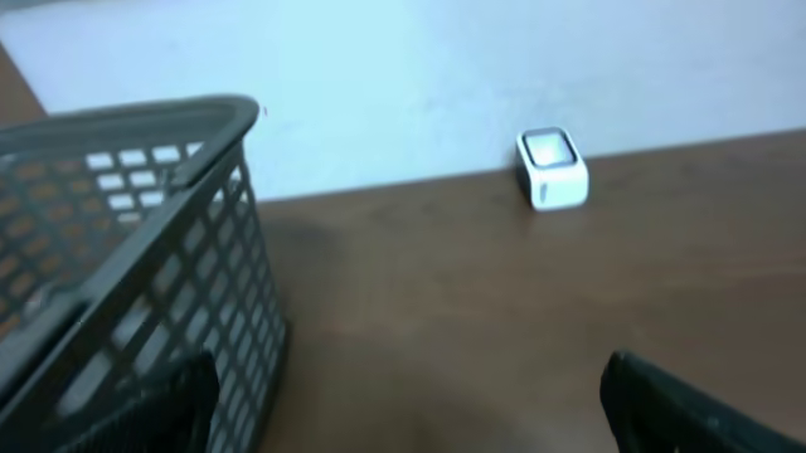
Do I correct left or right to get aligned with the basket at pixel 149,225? left
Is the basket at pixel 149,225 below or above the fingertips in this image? above
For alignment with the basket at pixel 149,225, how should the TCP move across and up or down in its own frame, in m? 0.134 m left and 0.021 m down
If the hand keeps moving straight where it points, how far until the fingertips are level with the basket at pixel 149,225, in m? 0.120 m
